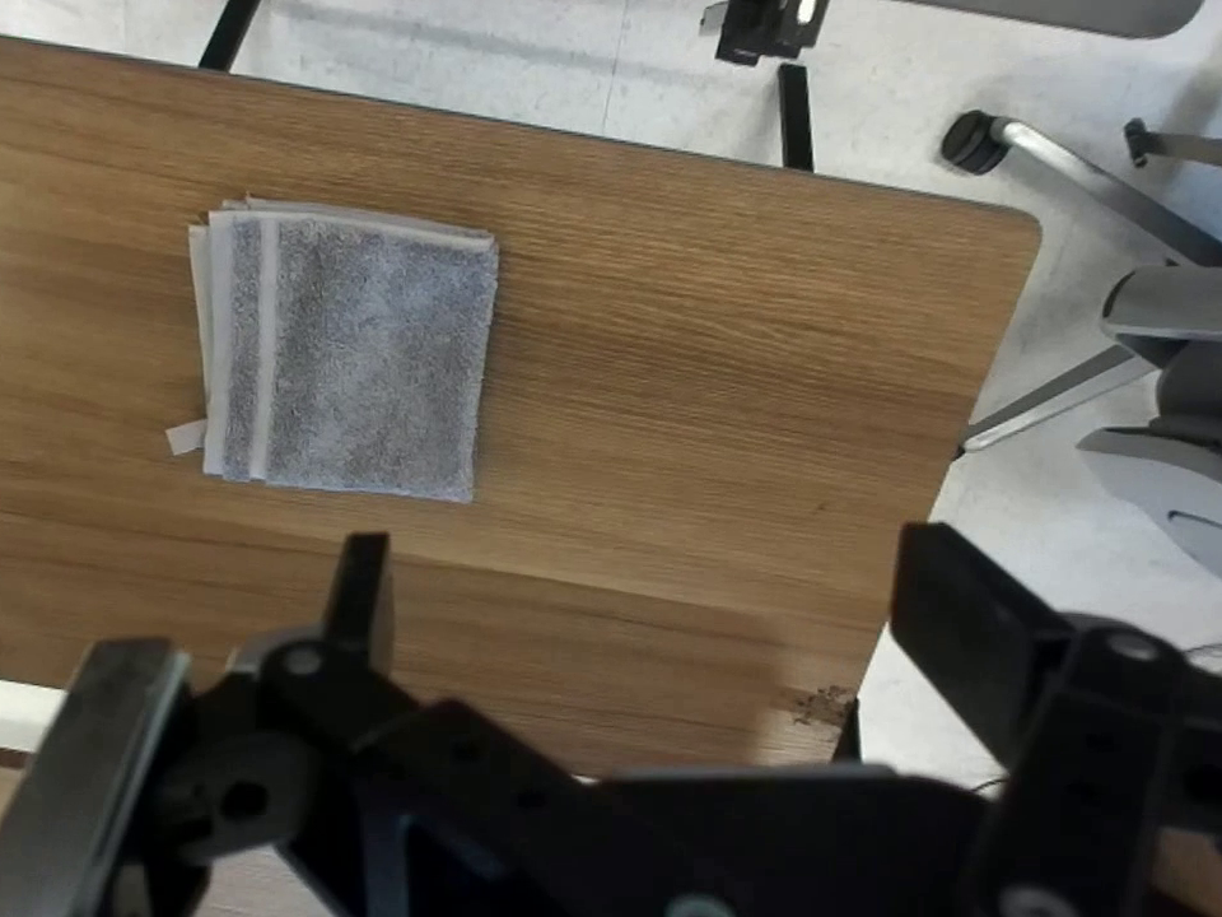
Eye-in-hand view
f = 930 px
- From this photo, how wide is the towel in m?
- Approximately 0.162 m
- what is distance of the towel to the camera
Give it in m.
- Approximately 0.528 m
